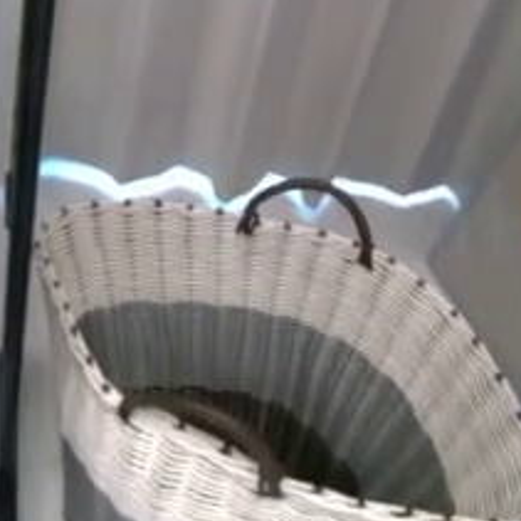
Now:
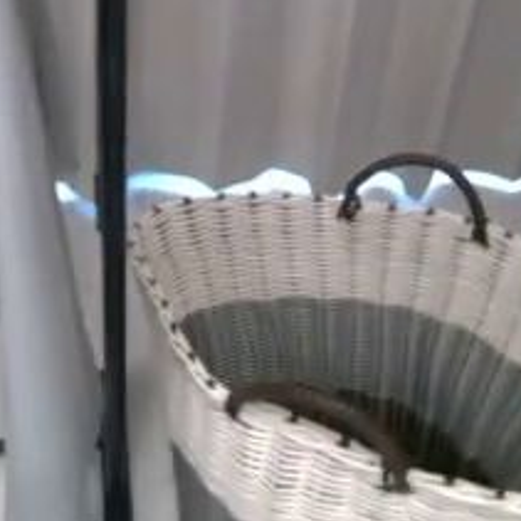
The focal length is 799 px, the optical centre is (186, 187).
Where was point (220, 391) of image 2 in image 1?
[114, 396]
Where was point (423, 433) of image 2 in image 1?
[298, 440]
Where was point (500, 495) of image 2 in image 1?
[360, 503]
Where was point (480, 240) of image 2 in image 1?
[365, 263]
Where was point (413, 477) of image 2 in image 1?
[285, 485]
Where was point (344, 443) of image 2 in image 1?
[225, 450]
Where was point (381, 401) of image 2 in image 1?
[263, 405]
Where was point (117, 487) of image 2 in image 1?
[4, 470]
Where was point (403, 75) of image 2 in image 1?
[310, 89]
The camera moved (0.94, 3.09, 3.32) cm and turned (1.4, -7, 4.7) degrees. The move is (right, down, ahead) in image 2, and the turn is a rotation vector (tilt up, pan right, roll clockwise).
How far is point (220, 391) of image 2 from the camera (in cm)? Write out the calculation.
In image 1: (114, 396)
Lens distortion: small
Without the rotation = (114, 396) rotated by (-1.4, 7, -4.7) degrees = (230, 418)
Shift in y = 418 - 391 = 27 px
Pixels from centre = 418 - 187 = 231 px
Depth = (focal length * move down - pixels from centre * move ahead) / shift = (799 * 3.09 - 231 * 3.32) / 27 = (2468.91 - 766.92) / 27 = 1701.99 / 27 = 63.0 cm
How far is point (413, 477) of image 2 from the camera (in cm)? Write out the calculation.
In image 1: (285, 485)
Lens distortion: small
Without the rotation = (285, 485) rotated by (-1.4, 7, -4.7) degrees = (414, 502)
Shift in y = 502 - 477 = 25 px
Pixels from centre = 502 - 187 = 315 px
Depth = (focal length * move down - pixels from centre * move ahead) / shift = (799 * 3.09 - 315 * 3.32) / 25 = (2468.91 - 1045.8) / 25 = 1423.11 / 25 = 56.9 cm
